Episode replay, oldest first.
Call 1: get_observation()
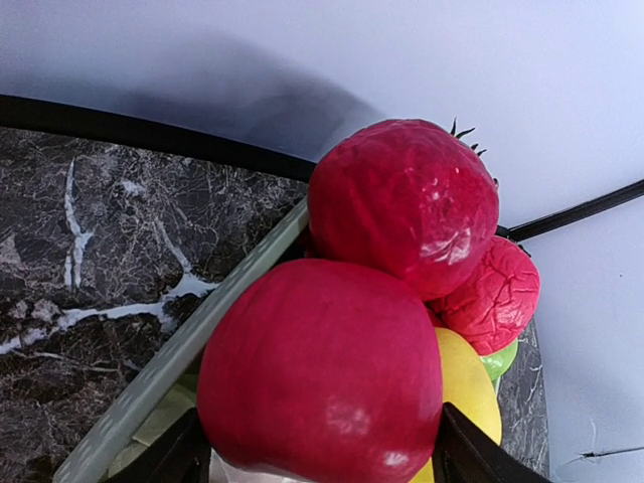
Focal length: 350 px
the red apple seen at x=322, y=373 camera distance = 68 millimetres.
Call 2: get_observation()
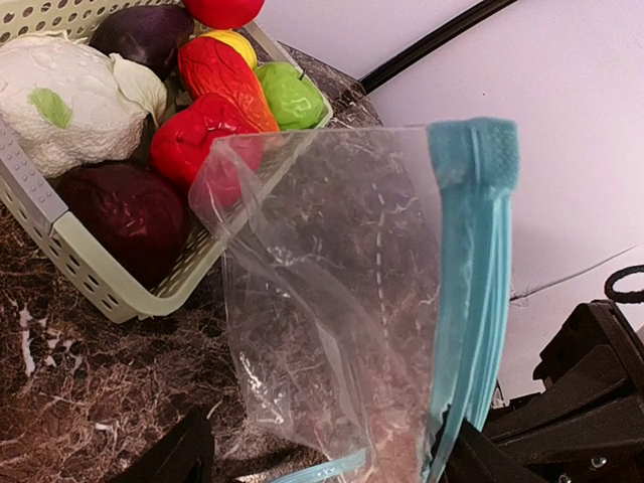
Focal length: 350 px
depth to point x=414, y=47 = 702 millimetres.
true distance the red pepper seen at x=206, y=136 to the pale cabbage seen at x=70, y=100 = 86 millimetres.
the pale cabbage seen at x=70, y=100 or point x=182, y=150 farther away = Point x=182, y=150.
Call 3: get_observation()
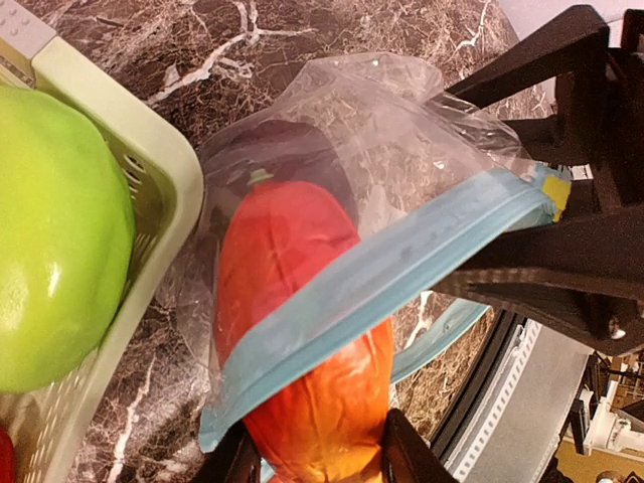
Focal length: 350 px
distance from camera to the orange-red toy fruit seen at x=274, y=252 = 71 millimetres.
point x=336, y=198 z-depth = 80 millimetres.
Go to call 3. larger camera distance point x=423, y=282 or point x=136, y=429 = Point x=136, y=429.
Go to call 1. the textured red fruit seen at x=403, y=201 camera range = 106 millimetres.
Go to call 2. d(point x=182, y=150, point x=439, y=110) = 688 millimetres.
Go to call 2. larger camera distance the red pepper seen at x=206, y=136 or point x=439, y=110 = Point x=439, y=110.
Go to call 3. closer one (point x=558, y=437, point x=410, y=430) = Point x=410, y=430.
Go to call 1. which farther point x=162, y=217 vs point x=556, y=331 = Point x=556, y=331.
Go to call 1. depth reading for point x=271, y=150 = 279 millimetres.
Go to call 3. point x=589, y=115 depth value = 92 millimetres.
